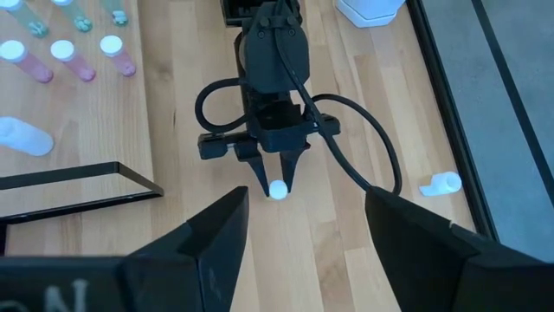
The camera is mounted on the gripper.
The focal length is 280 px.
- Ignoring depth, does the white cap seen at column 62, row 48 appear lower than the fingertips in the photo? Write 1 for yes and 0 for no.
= 0
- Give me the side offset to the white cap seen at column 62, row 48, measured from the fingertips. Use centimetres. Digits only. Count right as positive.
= -27.7
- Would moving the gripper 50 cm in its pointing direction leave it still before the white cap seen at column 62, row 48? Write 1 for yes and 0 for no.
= 0
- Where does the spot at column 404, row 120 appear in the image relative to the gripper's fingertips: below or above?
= above
